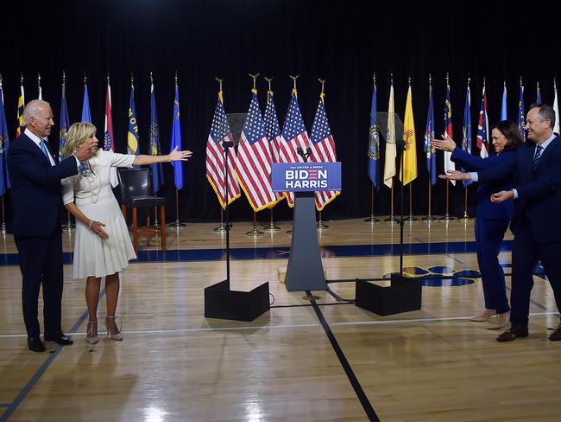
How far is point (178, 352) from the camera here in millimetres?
4051

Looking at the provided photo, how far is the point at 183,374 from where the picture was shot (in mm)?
3666

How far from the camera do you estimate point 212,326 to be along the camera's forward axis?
15.2 feet

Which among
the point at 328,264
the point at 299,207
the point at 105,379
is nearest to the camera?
the point at 105,379

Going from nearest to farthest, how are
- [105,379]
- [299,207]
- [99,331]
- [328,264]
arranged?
1. [105,379]
2. [99,331]
3. [299,207]
4. [328,264]

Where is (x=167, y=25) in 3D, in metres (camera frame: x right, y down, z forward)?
(-1.82, -2.97, 9.97)

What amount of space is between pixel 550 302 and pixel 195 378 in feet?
10.5

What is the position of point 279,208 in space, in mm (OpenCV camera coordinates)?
(-22, -36, 10461)

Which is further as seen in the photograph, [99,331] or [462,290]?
[462,290]

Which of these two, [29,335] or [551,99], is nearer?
[29,335]

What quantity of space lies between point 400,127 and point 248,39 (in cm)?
570

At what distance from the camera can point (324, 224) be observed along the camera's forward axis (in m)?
9.88

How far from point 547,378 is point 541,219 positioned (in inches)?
38.7

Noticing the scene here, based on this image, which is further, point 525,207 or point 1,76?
point 1,76

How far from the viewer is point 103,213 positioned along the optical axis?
3982mm

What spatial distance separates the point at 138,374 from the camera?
3674 millimetres

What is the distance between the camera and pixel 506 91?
1057 cm

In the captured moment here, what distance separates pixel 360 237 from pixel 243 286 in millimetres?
3237

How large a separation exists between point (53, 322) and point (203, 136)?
6276 millimetres

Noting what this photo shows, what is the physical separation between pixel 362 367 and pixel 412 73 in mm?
7864

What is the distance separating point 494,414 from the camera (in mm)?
3074

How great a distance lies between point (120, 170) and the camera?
26.8 feet

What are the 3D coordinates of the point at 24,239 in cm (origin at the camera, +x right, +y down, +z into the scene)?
(-161, 18, 392)
